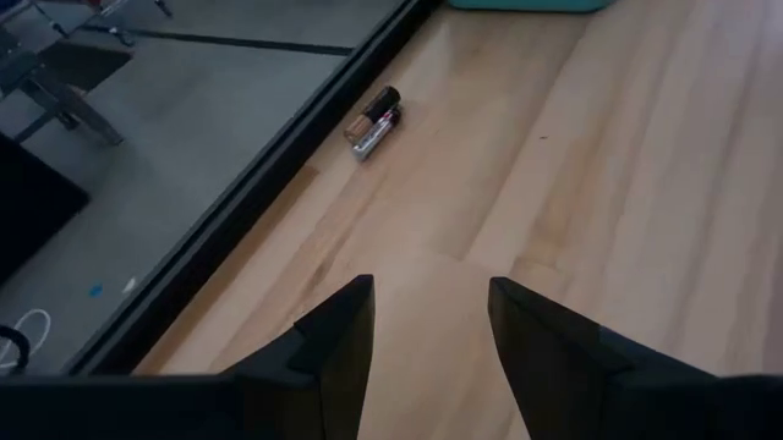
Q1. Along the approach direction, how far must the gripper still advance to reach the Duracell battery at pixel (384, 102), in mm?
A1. Something like 178 mm.

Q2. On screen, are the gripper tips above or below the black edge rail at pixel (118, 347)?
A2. The gripper tips appear above the black edge rail at pixel (118, 347) in the image.

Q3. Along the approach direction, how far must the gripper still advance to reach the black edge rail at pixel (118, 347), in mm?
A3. Something like 70 mm.

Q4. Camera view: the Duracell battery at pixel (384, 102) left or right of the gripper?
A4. Hmm, left.

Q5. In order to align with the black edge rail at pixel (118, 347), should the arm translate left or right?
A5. The black edge rail at pixel (118, 347)? left.

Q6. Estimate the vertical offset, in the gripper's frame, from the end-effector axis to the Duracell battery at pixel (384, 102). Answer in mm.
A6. Go 42 mm up.

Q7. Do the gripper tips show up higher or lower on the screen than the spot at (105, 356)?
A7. The gripper tips are higher in the picture.

